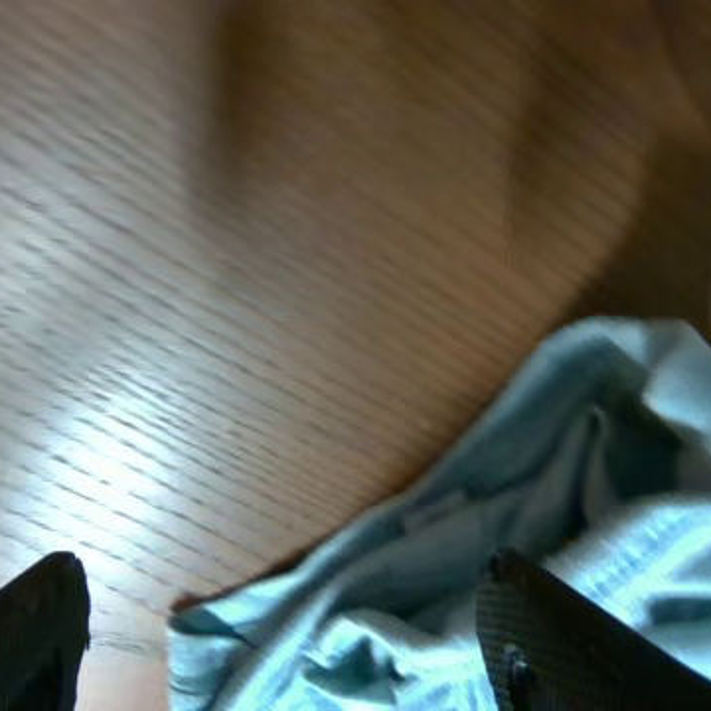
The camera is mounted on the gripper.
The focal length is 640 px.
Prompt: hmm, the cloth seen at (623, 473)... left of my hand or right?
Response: From what I can see, right.

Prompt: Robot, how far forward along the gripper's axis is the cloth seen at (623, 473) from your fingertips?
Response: Still 2.3 in.

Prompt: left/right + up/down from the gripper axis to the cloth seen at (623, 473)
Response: The gripper should go 3.3 in right and 0.9 in down.

